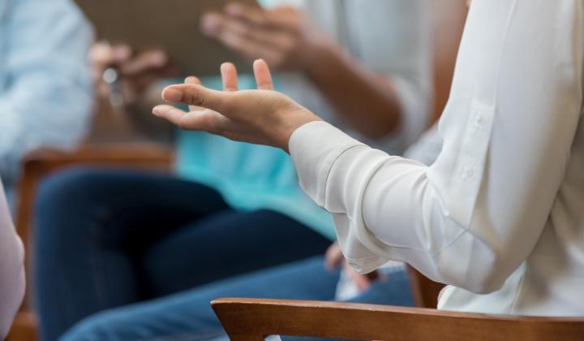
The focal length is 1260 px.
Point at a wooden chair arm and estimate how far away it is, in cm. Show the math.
Location: (83, 157)
Edge pixels: (19, 187), (172, 149)
Span in pixels = sqrt((172 - 19)^2 + (187 - 149)^2) = 158 px
True span: about 25.0 cm
Depth = focal length * true span / span in pixels = 1260 * 25.0 / 158 = 199.4 cm
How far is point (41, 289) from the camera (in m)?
1.668
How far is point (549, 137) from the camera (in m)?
1.091
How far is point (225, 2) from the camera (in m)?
1.684
